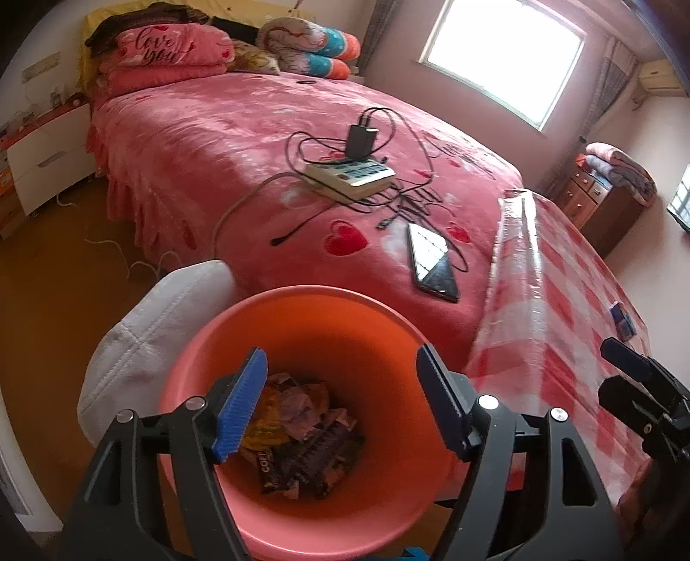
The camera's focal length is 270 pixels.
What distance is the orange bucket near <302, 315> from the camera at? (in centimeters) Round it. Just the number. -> 23
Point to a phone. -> <431, 263>
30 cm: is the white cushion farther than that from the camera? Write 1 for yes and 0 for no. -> 0
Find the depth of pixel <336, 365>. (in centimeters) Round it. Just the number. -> 30
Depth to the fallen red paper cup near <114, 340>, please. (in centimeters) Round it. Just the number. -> not in view
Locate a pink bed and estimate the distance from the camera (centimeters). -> <242, 147>, 42 cm
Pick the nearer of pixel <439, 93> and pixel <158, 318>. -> pixel <158, 318>
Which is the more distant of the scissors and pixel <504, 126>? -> no scissors in this image
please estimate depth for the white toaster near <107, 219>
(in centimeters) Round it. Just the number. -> not in view
